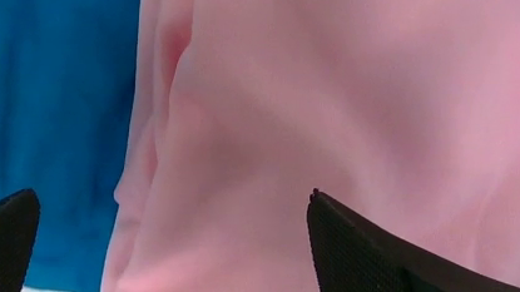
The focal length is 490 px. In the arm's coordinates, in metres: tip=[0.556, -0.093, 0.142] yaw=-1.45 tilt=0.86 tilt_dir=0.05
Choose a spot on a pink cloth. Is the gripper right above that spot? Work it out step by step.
Pink cloth: at (350, 43)
Where the gripper would land: (168, 193)
Error right in the image ≈ 0.062 m
Error up in the image ≈ 0.053 m
Image right, in the arm's axes = (cos(yaw), sin(yaw)) = (cos(-1.45), sin(-1.45)) = (0.121, -0.993)
Image up, in the arm's axes = (-sin(yaw), cos(yaw)) = (0.993, 0.121)
Move = error right × image right + error up × image up = 0.062 × (0.121, -0.993) + 0.053 × (0.993, 0.121) = (0.060, -0.055) m
Goal = tip + move = (0.556, -0.093) + (0.060, -0.055) = (0.616, -0.148) m
Length of the move = √(0.060² + (-0.055)²) = 0.081 m
Lined up (within 0.02 m)? 0.081 ≥ 0.02, so no
